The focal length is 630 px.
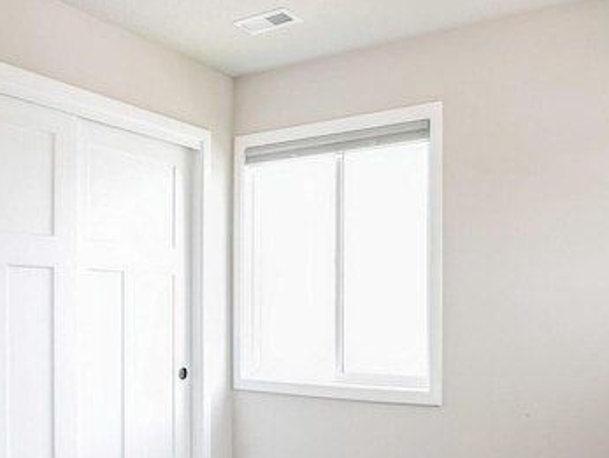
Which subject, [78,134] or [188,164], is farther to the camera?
[188,164]

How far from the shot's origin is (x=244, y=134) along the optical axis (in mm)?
3613

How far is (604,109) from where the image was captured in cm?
247

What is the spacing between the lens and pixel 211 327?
11.1 ft

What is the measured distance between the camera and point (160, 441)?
317 centimetres

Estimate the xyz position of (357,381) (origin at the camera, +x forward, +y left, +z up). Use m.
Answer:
(3.11, -0.27, -0.77)

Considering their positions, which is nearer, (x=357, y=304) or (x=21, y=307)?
(x=21, y=307)

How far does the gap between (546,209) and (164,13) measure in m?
1.83

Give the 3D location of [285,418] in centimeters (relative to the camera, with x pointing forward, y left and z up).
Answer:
(326, 10, -100)

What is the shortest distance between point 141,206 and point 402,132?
1.31 metres

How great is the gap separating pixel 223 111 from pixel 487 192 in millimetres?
1586

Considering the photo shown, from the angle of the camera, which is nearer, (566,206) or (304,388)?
(566,206)

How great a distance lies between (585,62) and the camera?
2543 mm

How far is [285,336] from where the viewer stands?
3.46 metres

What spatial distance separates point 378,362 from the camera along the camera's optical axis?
307cm

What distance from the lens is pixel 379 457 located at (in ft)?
9.53

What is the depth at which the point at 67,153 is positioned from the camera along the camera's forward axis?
289 cm

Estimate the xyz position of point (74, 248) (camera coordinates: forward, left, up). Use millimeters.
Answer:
(2874, 972, -97)

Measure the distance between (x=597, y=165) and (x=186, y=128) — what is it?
1.99 metres

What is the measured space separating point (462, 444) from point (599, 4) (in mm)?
1936

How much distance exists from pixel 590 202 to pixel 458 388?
978 millimetres
